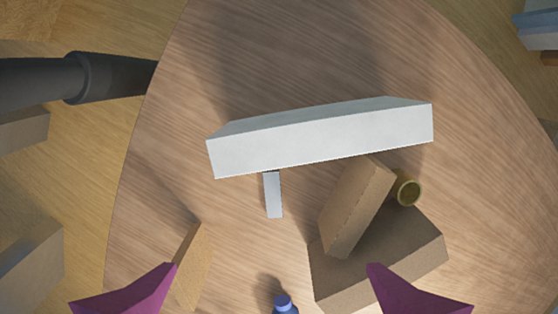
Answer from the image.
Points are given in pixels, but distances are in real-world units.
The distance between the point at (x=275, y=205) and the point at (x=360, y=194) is 5.1 inches.
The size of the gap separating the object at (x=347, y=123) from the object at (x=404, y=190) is 2.8 inches.
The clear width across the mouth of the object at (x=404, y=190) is 1.3 inches.
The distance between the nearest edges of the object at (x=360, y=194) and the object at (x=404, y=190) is 1.4 inches.
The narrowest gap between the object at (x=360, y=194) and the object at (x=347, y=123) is 1.1 inches.
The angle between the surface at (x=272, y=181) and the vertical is 90°.
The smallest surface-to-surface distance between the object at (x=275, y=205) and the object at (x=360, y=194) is 2.1 inches.
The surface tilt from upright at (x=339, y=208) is 0°.
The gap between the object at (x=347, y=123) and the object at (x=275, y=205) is 1.5 inches.
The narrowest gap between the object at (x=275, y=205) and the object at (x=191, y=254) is 4.1 inches.
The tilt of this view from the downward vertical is 16°.
